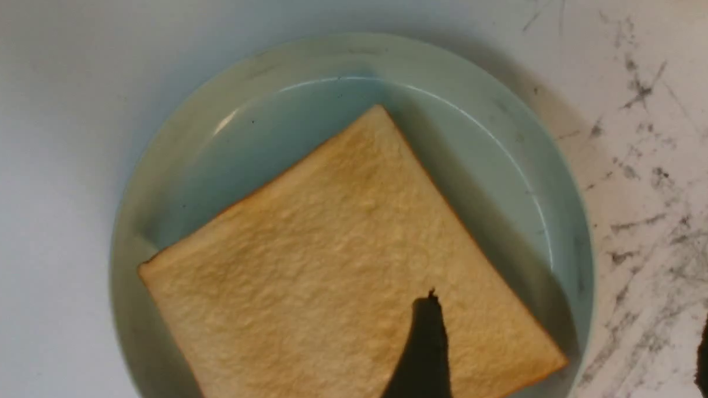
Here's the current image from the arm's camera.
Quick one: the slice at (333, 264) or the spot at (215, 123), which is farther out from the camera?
spot at (215, 123)

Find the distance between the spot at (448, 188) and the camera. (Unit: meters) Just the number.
0.212

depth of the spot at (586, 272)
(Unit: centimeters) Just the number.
18.7

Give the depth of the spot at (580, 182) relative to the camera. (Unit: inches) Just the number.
8.1

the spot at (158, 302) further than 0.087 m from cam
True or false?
True

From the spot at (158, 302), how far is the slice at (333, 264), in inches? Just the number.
2.9

